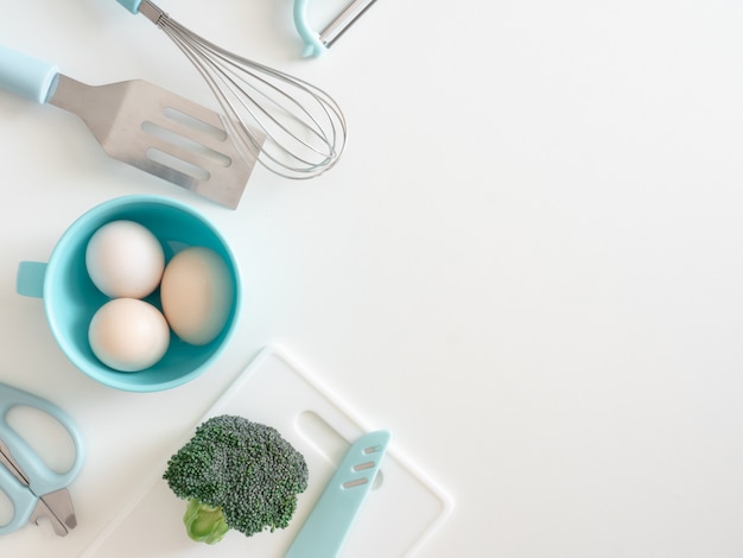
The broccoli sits 65.4 cm from the camera.
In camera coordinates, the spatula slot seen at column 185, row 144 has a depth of 67.8 cm.
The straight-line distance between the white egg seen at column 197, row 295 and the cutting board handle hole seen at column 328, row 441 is 13.3 cm.
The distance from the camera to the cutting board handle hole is 70.7 cm.
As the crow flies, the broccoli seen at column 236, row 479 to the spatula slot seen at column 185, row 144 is 20.2 cm.
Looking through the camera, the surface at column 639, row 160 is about 71.8 cm away.
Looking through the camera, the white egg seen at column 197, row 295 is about 64.6 cm away.
